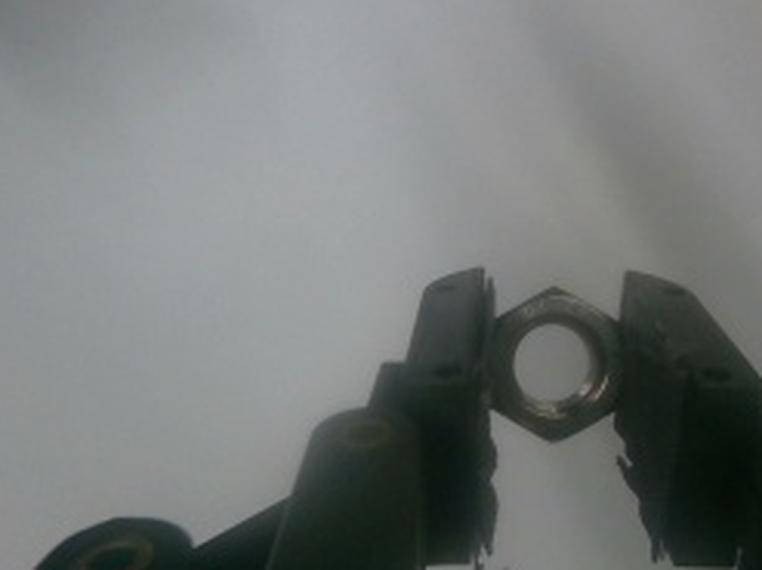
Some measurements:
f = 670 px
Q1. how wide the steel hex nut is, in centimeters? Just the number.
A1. 1.9

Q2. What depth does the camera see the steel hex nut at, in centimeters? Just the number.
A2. 9.1

